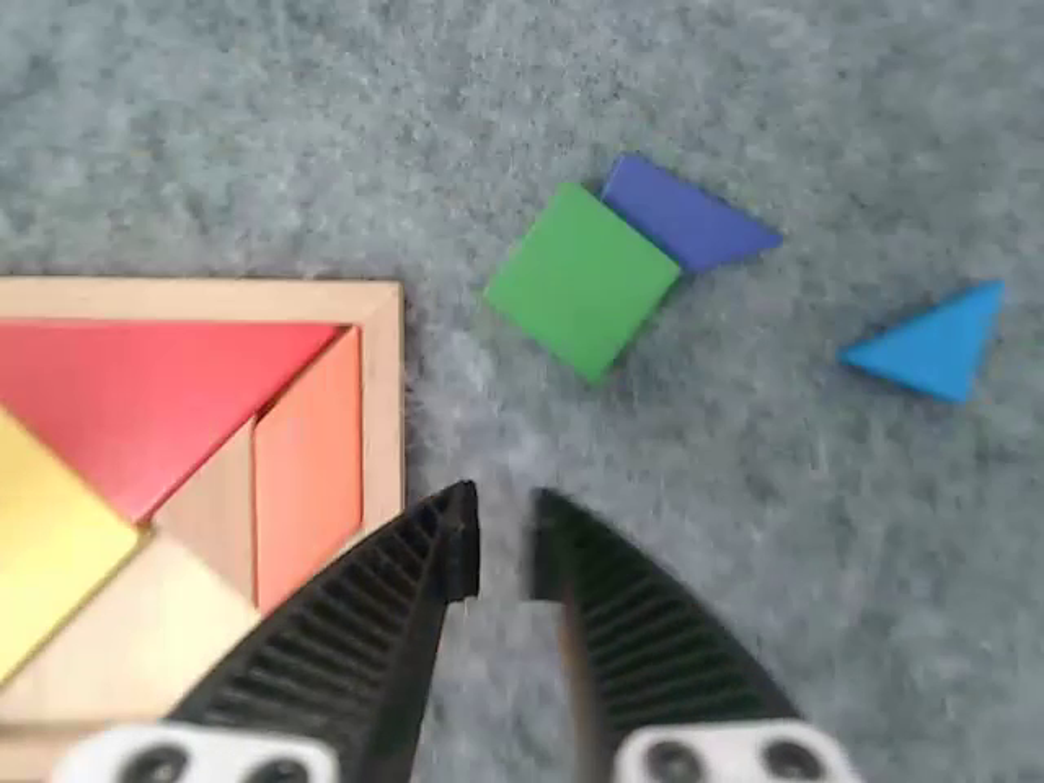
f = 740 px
**For a two-finger grasp, how wide is the dark blue parallelogram near (x=685, y=214)?**
Roughly 0.019 meters.

**How long is the dark blue parallelogram near (x=685, y=214)?**
I'd guess 0.040 meters.

